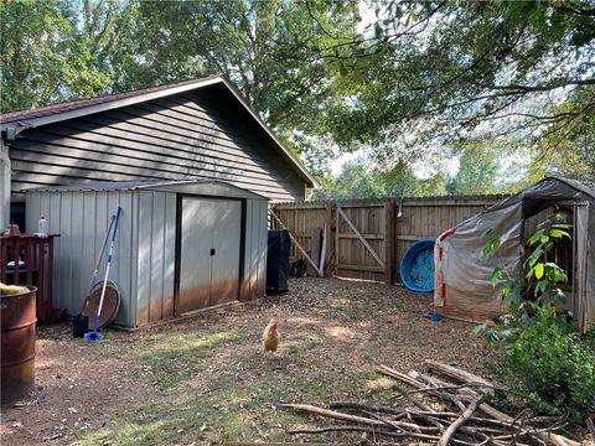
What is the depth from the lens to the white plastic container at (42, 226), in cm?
581.6
